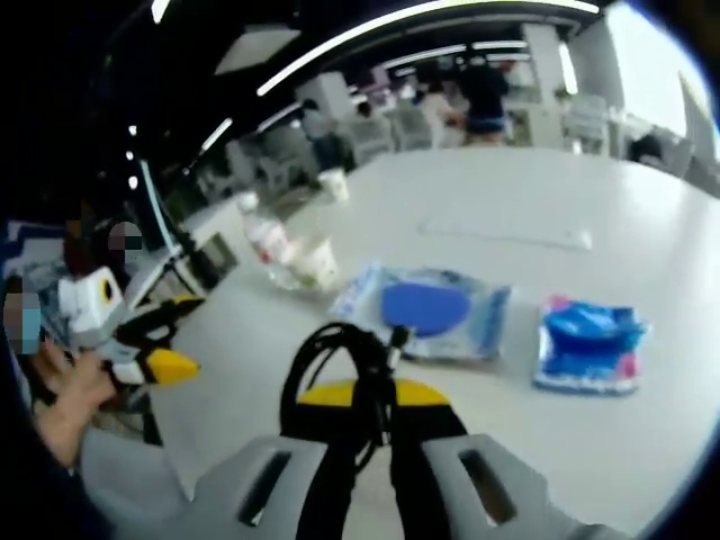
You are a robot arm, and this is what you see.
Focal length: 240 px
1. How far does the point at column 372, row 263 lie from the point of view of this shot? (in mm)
About 345 millimetres.
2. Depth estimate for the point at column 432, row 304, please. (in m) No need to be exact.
It's 0.27 metres away.
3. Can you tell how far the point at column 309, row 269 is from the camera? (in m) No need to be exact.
Somewhere near 0.32 metres.
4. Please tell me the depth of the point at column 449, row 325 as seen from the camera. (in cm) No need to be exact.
Depth: 24 centimetres.
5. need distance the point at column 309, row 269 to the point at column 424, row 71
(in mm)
I'd say 3345 millimetres.
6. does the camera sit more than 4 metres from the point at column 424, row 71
no
